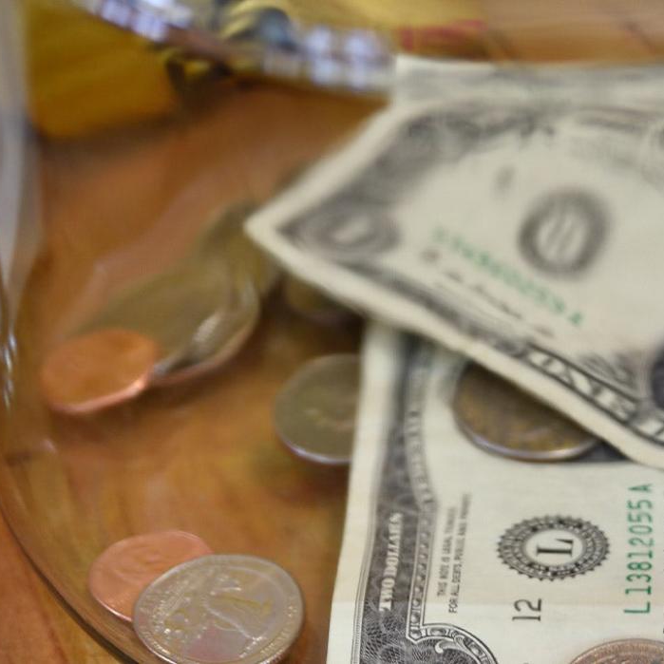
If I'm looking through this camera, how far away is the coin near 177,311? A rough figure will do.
I'd say 11 inches.
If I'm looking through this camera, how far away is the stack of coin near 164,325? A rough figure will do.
I'd say 11 inches.
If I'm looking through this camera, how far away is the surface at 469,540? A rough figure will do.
I'd say 10 inches.
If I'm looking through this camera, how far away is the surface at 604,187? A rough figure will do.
I'd say 12 inches.
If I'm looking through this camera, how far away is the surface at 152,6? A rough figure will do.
I'd say 9 inches.
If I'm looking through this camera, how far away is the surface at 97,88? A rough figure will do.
I'd say 12 inches.
